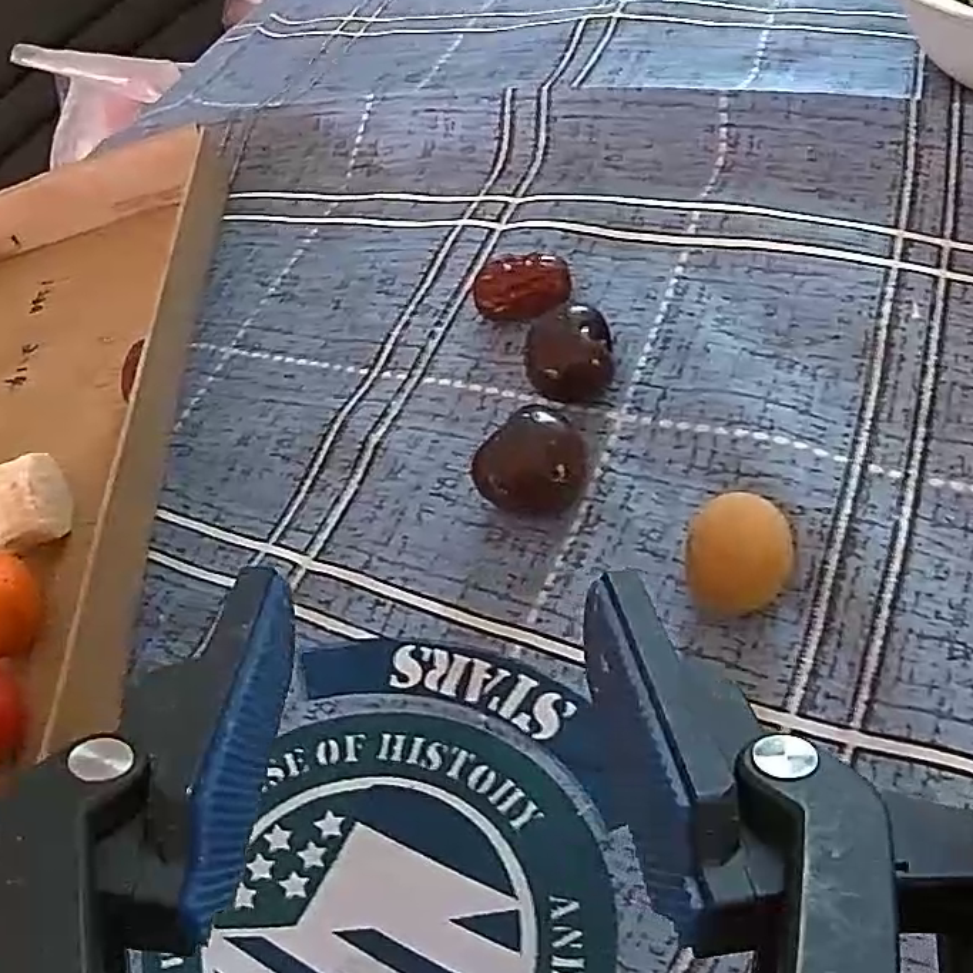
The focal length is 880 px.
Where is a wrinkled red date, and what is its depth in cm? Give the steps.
Location: (513, 289)
Edge pixels: (470, 287), (571, 287)
Span in the image = 571 - 470 = 101 px
Physical span ~ 3.2 cm
Distance from the camera = focal length * physical span / span in the image = 880 * 3.2 / 101 = 27.9 cm
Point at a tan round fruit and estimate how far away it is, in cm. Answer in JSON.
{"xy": [742, 540], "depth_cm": 18.6}
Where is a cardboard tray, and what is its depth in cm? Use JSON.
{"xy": [30, 289], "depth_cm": 40.1}
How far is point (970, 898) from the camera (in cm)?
6.0
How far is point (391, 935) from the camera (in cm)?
17.1
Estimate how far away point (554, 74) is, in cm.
36.8
